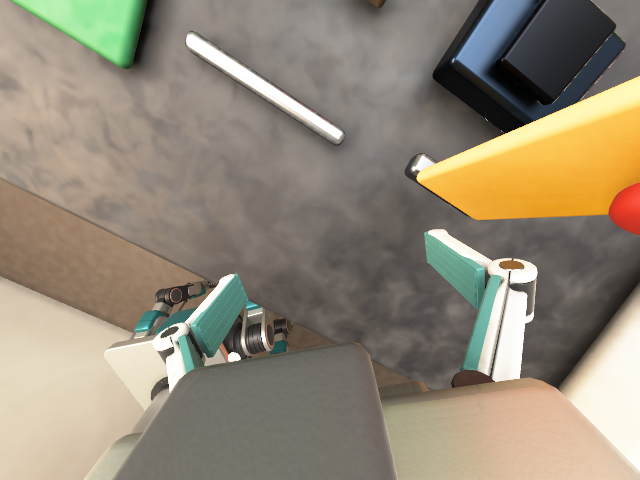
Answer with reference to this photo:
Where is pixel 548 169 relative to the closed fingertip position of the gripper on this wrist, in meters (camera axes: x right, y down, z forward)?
(0.086, -0.050, -0.078)

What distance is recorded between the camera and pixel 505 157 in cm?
9.9

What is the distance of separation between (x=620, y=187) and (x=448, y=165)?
0.206 ft

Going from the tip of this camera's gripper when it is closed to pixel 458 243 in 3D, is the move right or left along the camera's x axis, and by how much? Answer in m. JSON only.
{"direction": "right", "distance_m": 0.073}

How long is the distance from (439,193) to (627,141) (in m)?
0.09

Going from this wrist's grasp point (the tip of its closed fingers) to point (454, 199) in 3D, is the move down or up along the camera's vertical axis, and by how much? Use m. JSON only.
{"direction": "up", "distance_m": 0.049}

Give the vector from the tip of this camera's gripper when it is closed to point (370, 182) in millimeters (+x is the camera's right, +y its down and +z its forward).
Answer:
(43, -79, 55)

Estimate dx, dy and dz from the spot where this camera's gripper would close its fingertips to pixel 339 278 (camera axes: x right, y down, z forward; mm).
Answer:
(15, 24, 94)

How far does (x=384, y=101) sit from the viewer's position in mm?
202

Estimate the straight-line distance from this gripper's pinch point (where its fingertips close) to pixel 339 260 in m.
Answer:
0.09

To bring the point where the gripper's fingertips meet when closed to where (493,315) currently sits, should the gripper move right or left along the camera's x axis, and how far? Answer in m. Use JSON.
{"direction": "right", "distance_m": 0.053}

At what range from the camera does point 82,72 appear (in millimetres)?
201

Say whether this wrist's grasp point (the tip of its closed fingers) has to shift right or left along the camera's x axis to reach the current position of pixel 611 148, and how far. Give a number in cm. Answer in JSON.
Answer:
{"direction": "right", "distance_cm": 8.6}

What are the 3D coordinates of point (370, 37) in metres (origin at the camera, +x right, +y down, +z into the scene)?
(0.042, -0.167, 0.186)

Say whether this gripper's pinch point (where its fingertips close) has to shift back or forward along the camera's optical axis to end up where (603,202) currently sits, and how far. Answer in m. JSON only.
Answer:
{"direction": "back", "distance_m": 0.077}

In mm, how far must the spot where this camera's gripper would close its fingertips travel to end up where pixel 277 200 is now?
103

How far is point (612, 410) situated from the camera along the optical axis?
24.2 cm

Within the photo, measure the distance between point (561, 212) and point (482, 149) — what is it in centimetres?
5.3

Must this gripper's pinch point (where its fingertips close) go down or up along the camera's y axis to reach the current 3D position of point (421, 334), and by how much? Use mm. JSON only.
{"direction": "down", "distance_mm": 100}

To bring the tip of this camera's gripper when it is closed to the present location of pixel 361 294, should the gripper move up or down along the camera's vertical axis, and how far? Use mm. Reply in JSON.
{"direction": "down", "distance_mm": 44}
